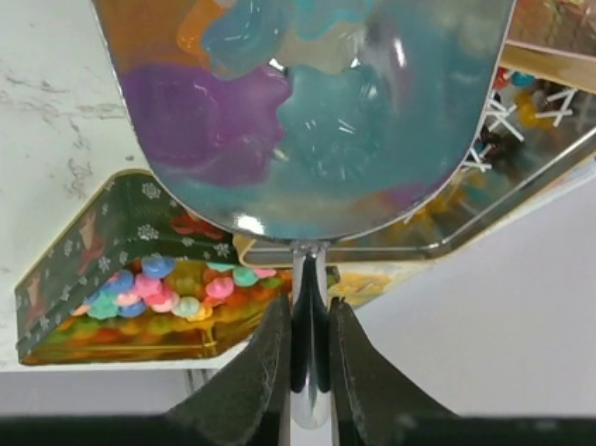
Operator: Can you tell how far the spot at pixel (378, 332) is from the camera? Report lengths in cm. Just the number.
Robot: 63.0
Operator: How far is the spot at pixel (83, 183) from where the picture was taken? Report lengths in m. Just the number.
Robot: 0.313
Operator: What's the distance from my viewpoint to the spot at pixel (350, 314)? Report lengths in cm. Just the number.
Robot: 12.6
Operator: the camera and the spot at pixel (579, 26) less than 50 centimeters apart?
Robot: Yes.
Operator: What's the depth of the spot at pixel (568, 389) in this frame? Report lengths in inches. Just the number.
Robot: 19.1
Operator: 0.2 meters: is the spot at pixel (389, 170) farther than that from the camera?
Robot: No.
